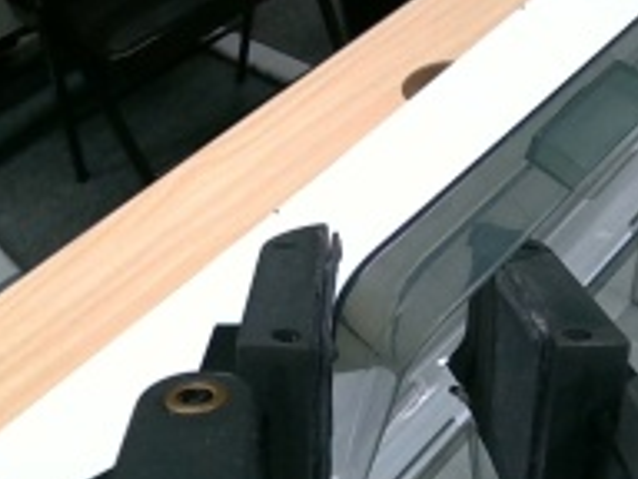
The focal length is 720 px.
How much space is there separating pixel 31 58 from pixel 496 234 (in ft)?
6.655

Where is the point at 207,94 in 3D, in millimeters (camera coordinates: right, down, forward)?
(-254, -331, 1708)

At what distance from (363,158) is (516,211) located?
10.63 inches

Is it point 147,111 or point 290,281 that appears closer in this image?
point 290,281

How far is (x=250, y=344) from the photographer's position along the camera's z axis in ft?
0.264

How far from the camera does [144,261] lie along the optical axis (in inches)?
14.88

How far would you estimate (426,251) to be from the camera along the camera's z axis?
0.097 meters

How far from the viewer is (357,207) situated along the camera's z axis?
34.2 centimetres

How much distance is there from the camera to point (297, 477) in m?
0.082

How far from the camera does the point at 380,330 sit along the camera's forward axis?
9.6 cm

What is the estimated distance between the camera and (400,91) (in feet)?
1.450

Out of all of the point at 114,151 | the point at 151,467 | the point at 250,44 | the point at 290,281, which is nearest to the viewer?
the point at 151,467

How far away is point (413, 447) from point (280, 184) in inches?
8.93

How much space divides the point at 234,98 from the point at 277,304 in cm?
162.6

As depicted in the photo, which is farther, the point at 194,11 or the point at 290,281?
the point at 194,11

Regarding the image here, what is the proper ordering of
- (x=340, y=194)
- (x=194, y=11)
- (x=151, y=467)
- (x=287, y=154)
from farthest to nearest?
(x=194, y=11)
(x=287, y=154)
(x=340, y=194)
(x=151, y=467)

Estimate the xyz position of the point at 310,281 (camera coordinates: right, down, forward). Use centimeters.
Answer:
(-0.1, 0.6, 9.5)

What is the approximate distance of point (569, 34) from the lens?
403 millimetres

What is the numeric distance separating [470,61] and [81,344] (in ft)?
0.829

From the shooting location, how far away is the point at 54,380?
0.331 metres

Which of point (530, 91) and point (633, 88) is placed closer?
point (633, 88)

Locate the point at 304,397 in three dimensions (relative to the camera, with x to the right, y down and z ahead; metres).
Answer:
(-0.002, 0.018, 0.081)
